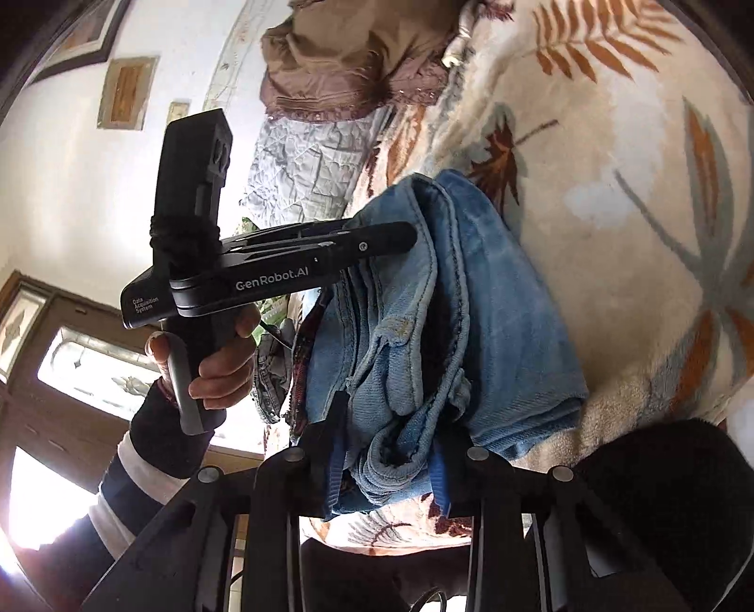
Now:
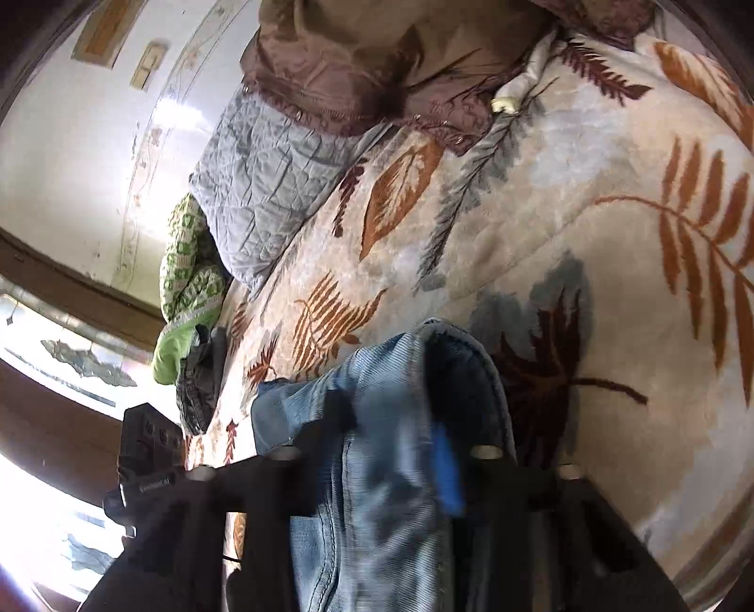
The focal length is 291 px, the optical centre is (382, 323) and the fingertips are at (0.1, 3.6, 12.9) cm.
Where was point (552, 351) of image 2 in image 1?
[498, 146]
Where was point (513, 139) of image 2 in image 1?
[461, 75]
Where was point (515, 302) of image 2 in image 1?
[474, 143]
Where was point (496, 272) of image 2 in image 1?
[460, 137]
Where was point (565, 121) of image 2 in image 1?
[486, 48]
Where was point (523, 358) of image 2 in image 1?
[485, 161]
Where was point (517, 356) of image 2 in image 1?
[481, 163]
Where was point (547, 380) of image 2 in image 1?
[500, 158]
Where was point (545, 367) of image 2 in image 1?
[497, 155]
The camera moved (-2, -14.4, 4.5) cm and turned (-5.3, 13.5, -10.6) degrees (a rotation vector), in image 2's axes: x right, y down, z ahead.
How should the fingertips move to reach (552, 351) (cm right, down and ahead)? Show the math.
Match in image 1: (498, 146)
Lens distortion: too large to triangulate
Estimated depth: about 12.9 cm
Right of the camera: about 8.6 cm
Down from the camera: about 1.4 cm
Offset = (right, down, depth) - fingertips = (8.6, 1.4, 12.9) - (0.1, 3.6, 12.9) = (8.5, -2.2, 0.0) cm
Is that point where the fingertips would close? no
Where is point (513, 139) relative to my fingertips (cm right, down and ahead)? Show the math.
Match in image 1: (461, 75)
Lens distortion: too large to triangulate
Estimated depth: about 19.5 cm
Right of the camera: about 11.4 cm
Down from the camera: about -15.9 cm
Offset = (right, down, depth) - fingertips = (11.4, -15.9, 19.5) - (0.1, 3.6, 12.9) = (11.3, -19.5, 6.6) cm
Is that point where the fingertips would close? no
